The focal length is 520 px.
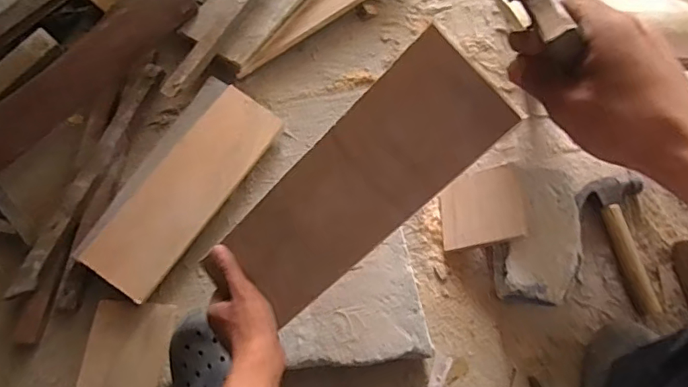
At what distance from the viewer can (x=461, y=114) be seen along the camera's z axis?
0.438 meters

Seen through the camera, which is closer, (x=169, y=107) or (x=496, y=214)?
(x=496, y=214)

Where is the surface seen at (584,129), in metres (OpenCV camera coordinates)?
(0.142, -0.038, 0.305)

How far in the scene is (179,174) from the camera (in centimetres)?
76.9

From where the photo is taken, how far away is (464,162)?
1.471 feet

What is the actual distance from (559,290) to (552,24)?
49.4cm

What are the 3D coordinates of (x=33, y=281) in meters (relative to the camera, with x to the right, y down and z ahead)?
(-0.442, 0.125, 0.738)

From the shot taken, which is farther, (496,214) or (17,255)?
(17,255)

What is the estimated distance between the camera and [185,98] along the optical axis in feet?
2.912

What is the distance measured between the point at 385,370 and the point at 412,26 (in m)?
0.592

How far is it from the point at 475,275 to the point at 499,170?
163mm

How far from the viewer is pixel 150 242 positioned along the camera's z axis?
2.431ft

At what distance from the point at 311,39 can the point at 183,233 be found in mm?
419

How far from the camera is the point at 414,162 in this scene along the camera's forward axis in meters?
0.459

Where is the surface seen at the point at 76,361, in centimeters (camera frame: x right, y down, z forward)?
(-38.3, 24.0, 74.2)

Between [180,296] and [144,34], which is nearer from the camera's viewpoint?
[180,296]

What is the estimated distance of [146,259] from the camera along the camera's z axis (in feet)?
2.430

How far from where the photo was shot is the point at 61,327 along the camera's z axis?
0.744m

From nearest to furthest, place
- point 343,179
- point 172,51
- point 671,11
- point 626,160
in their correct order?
point 626,160
point 343,179
point 671,11
point 172,51

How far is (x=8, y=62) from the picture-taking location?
86.7 centimetres

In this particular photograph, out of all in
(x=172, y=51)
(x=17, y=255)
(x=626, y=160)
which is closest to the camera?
(x=626, y=160)

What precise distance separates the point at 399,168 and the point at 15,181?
65.0 cm

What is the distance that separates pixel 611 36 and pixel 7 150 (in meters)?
0.835
